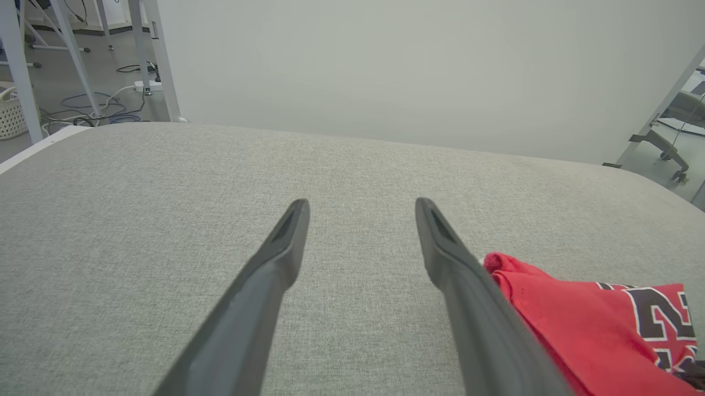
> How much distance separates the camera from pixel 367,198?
29.9cm
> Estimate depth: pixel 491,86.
60.9cm
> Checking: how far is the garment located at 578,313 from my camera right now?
18.1cm
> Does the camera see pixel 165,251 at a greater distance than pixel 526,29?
no
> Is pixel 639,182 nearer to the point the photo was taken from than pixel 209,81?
yes
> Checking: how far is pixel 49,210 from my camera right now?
23.1cm
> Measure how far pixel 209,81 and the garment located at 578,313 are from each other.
73.2cm
